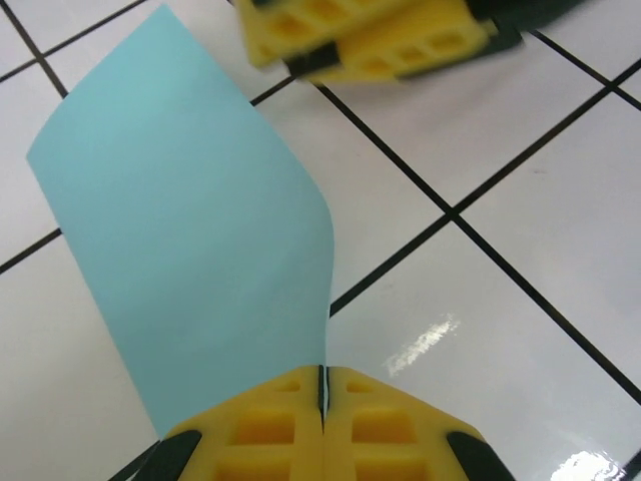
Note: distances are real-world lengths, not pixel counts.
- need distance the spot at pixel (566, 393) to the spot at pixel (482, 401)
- 2.9 centimetres
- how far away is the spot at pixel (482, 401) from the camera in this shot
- 13.6 centimetres
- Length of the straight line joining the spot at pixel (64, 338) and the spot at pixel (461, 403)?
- 15.1 centimetres
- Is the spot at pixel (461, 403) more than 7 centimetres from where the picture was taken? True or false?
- true
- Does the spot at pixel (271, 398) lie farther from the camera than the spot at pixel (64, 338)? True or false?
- false
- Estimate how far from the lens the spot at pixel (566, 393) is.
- 13.5 centimetres
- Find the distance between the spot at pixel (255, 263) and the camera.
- 15.9 centimetres
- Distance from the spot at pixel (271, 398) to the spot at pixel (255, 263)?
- 8.8 centimetres
